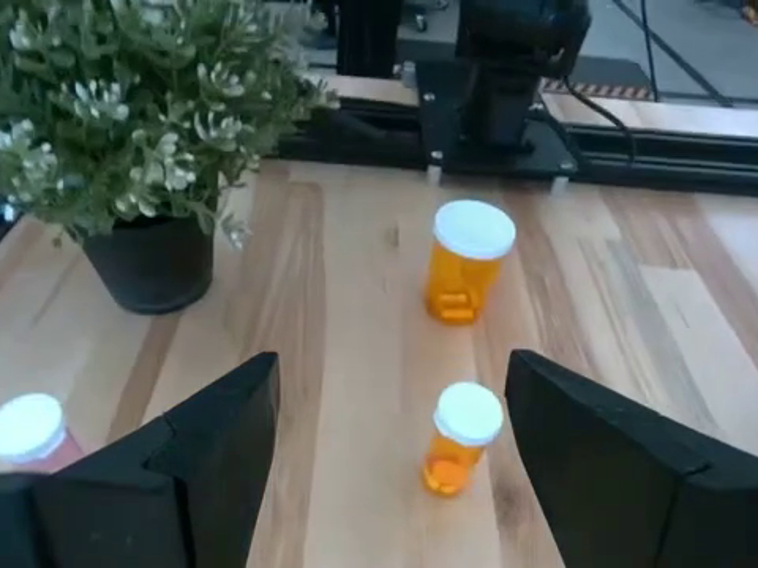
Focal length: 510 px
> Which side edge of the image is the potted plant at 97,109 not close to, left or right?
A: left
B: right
B
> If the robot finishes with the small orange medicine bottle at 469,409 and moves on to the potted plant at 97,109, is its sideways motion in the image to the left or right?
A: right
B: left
B
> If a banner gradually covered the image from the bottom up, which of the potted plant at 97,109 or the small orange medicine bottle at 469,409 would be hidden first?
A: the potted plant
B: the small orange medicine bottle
B
